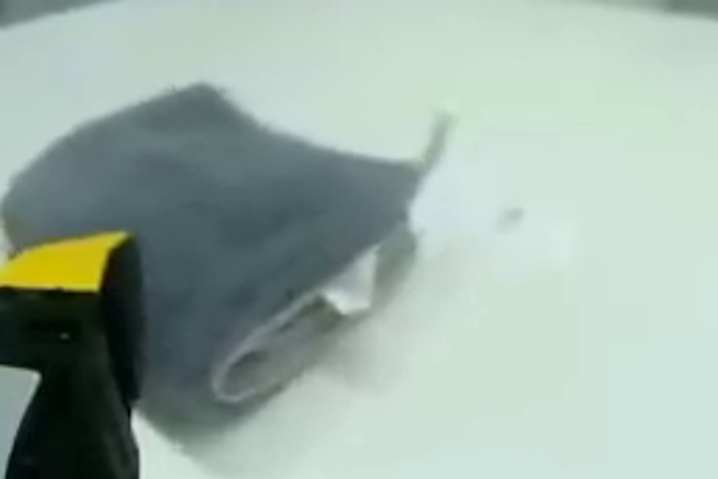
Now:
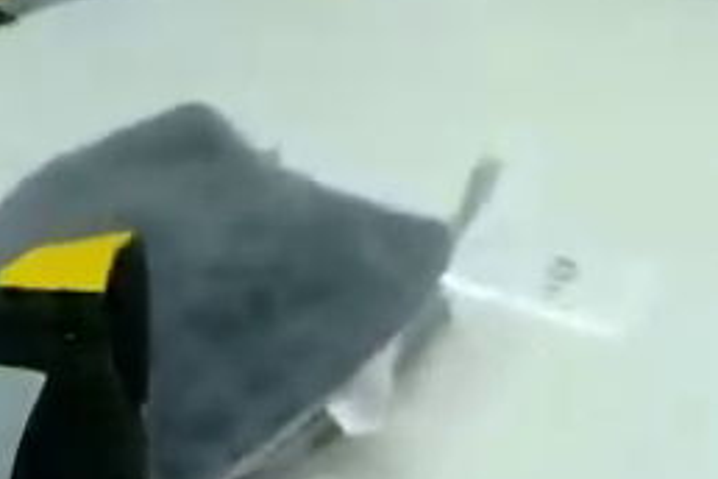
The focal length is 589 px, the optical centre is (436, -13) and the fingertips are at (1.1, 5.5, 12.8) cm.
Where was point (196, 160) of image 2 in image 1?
[194, 125]
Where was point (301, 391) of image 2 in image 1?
[293, 285]
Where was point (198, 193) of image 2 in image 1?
[195, 150]
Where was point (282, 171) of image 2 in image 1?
[267, 130]
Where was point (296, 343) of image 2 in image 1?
[283, 253]
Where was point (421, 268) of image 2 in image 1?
[392, 199]
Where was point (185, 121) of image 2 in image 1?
[185, 97]
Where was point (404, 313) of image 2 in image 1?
[379, 230]
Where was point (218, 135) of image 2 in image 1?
[215, 104]
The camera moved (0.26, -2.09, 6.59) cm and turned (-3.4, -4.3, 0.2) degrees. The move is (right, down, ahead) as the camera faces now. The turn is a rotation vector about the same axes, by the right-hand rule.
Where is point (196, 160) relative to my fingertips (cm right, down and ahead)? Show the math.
Match in image 1: (194, 125)
Lens distortion: large, but it has little effect on this depth
Without the rotation = (194, 125) rotated by (3.4, 4.3, -0.2) degrees = (247, 86)
Disparity in y = 86 - 160 = -74 px
Pixels from centre = 86 - (-13) = 99 px
Depth = (focal length * move down - pixels from centre * move ahead) / disparity = (589 * (-2.09) - 99 * 6.59) / (-74) = (-1231.01 - 652.41) / (-74) = -1883.42 / (-74) = 25.5 cm
Right of the camera ~ -11.4 cm
Down from the camera ~ 8.2 cm
Offset = (right, down, depth) - fingertips = (-11.4, 8.2, 25.5) - (1.1, 5.5, 12.8) = (-12.5, 2.7, 12.7) cm
Between the fingers? no
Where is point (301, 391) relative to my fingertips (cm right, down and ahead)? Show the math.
Match in image 1: (293, 285)
Lens distortion: too large to triangulate
Estimated depth ~ 14.0 cm
Right of the camera ~ -4.0 cm
Down from the camera ~ 11.9 cm
Offset = (right, down, depth) - fingertips = (-4.0, 11.9, 14.0) - (1.1, 5.5, 12.8) = (-5.1, 6.4, 1.2) cm
Between the fingers? no
